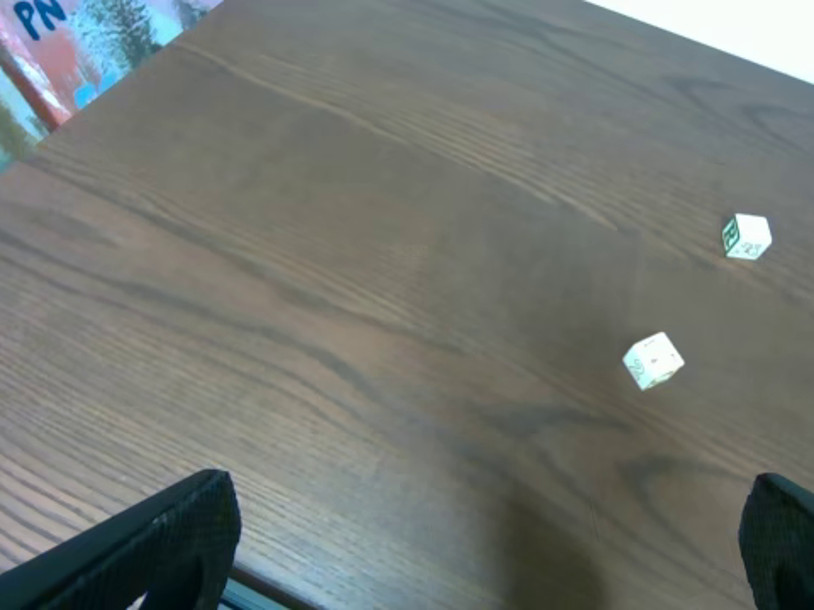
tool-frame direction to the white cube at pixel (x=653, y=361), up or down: down
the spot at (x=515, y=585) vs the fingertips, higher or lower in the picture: lower
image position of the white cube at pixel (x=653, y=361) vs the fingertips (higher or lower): higher
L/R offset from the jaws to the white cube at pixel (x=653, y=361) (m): 0.129 right
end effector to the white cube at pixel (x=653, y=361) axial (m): 0.292
